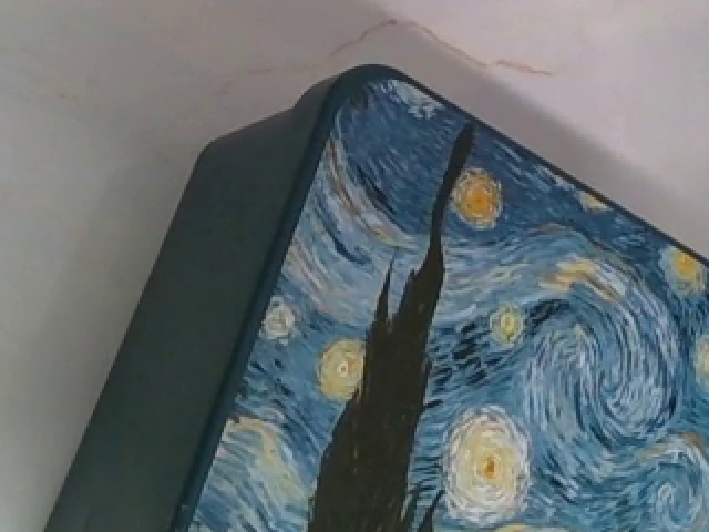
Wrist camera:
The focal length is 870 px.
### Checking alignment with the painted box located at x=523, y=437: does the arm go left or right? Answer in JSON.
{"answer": "right"}

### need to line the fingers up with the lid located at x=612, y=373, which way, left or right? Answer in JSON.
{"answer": "right"}

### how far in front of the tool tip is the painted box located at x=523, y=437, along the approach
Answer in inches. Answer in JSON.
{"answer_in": 3}

